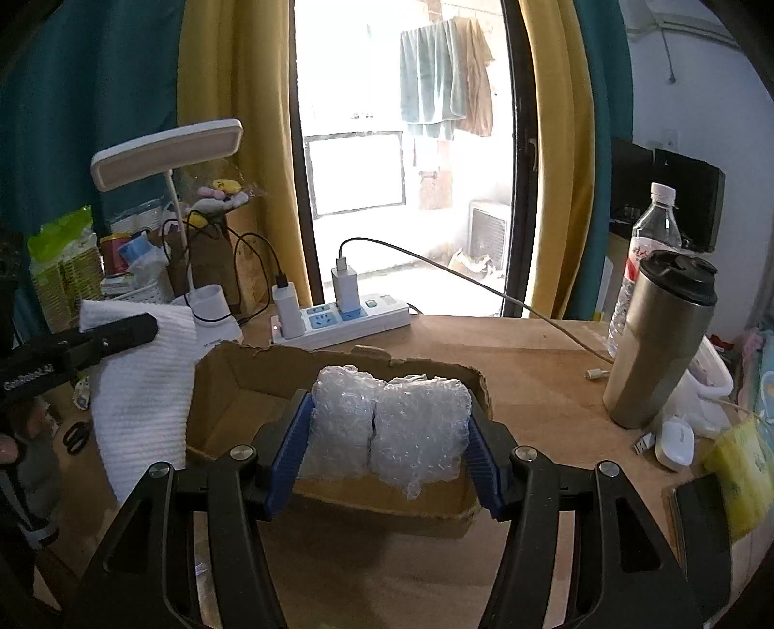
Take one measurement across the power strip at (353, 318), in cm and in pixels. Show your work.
Real size ≈ 18.6 cm
Edge pixels: (272, 337), (407, 306)
Size in the image = sqrt((407 - 272)^2 + (337 - 306)^2) = 139 px
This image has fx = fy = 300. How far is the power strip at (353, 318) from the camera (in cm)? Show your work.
Distance from the camera = focal length * real size / size in the image = 300 * 18.6 / 139 = 40.1 cm
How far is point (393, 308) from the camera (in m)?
0.41
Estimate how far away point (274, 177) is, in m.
0.45
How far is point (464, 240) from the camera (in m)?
1.85
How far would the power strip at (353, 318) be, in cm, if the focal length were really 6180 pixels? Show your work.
Distance from the camera = focal length * real size / size in the image = 6180 * 18.6 / 139 = 827.0 cm
